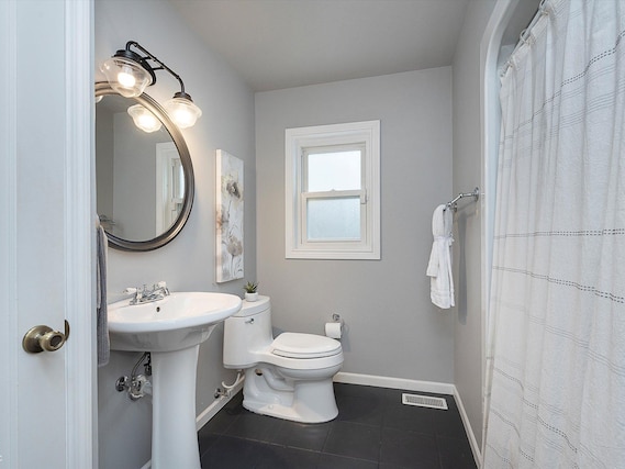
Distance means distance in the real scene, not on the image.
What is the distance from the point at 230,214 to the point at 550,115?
176 cm

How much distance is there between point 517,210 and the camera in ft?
3.37

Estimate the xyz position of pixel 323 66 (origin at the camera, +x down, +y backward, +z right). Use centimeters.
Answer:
(-126, -216, 8)

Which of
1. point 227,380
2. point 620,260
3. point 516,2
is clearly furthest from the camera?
point 227,380

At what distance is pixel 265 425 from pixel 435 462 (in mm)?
975

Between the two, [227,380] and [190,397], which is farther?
[227,380]

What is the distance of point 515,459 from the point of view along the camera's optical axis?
96cm

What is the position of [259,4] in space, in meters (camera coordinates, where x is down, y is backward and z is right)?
(-1.27, -1.59, -0.29)

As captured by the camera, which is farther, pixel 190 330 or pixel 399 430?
pixel 399 430

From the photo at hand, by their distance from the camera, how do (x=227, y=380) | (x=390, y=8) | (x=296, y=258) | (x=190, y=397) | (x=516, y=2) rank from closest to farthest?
(x=516, y=2), (x=190, y=397), (x=390, y=8), (x=227, y=380), (x=296, y=258)

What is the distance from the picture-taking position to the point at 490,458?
1.07 m

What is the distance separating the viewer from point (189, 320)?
1.02 meters

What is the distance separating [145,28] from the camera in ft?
4.63

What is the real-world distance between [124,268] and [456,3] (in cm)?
219

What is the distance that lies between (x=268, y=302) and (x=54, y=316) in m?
1.46

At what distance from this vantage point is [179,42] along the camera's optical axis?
1.64 m

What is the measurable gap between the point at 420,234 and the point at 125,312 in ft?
6.31

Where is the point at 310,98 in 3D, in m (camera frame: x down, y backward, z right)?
(-1.15, -2.43, -0.02)

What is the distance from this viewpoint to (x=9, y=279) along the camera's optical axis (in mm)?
593

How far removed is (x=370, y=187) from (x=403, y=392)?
5.25 ft

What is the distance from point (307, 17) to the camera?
1.68 metres

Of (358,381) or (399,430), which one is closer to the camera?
(399,430)

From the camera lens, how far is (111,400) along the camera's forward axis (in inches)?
47.9
